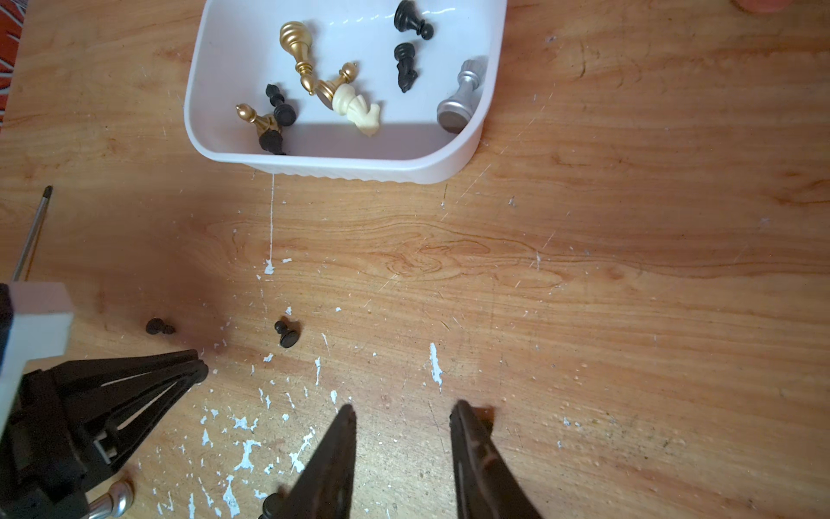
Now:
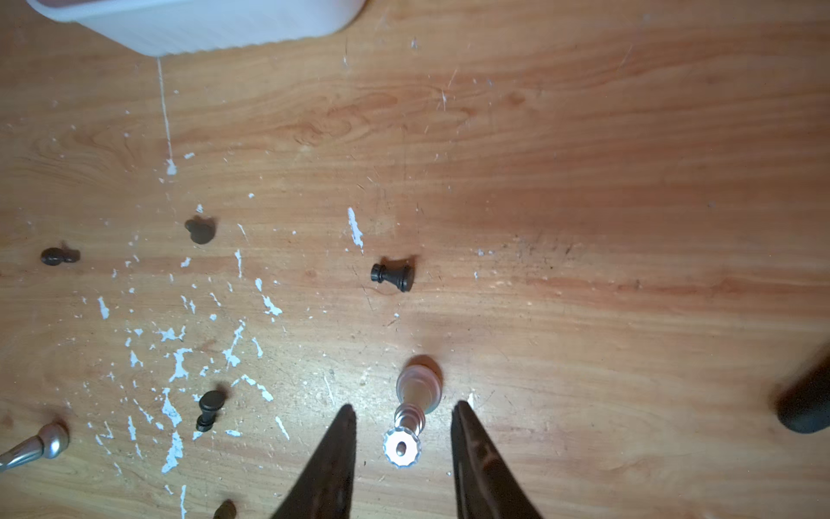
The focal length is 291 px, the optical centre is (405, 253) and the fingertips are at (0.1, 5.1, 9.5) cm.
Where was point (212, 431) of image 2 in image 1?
out of view
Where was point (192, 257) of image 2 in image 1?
[275, 354]
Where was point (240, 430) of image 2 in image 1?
out of view
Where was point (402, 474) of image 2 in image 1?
out of view
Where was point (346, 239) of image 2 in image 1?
[424, 373]
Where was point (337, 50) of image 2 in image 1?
[436, 194]
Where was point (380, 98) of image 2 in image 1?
[473, 246]
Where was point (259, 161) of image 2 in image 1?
[350, 279]
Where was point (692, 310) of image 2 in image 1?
out of view
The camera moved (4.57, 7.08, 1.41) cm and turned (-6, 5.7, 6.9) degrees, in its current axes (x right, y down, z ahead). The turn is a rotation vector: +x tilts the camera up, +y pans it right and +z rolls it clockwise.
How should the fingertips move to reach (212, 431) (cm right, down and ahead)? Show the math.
Match in image 1: out of view, so can't triangulate
Depth by eye ≈ 24.5 cm
Right of the camera ≈ -16.3 cm
Down from the camera ≈ 14.0 cm
Offset = (right, down, depth) - fingertips = (-16.3, 14.0, 24.5) - (0.1, 5.1, 9.5) = (-16.4, 8.9, 15.0) cm
Between the fingers? no
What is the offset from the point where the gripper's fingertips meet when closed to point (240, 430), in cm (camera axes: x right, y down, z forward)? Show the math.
Match in image 1: out of view, so can't triangulate
Depth by eye ≈ 23.9 cm
Right of the camera ≈ -13.6 cm
Down from the camera ≈ 13.6 cm
Offset = (right, down, depth) - fingertips = (-13.6, 13.6, 23.9) - (0.1, 5.1, 9.5) = (-13.7, 8.5, 14.4) cm
Between the fingers? no
